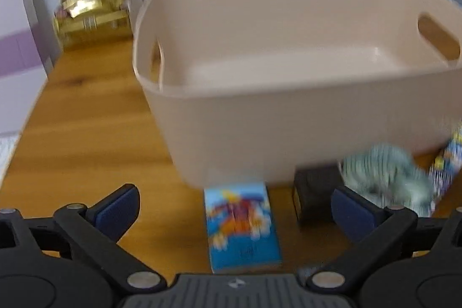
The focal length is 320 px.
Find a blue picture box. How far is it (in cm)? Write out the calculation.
Location: (241, 228)
Endpoints: (206, 232), (273, 224)
Apparent span = sqrt((273 - 206)**2 + (232 - 224)**2) = 67 px
Physical span ~ 4.6 cm
Depth = focal length * physical span / apparent span = 320 * 4.6 / 67 = 22.0 cm
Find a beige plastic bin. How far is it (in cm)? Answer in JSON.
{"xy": [321, 108], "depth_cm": 17.8}
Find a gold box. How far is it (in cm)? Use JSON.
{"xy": [93, 20], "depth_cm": 43.3}
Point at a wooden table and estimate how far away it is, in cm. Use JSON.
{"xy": [81, 133], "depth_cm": 31.4}
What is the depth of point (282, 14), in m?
0.34
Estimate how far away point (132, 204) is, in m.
0.13
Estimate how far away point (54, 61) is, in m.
0.64
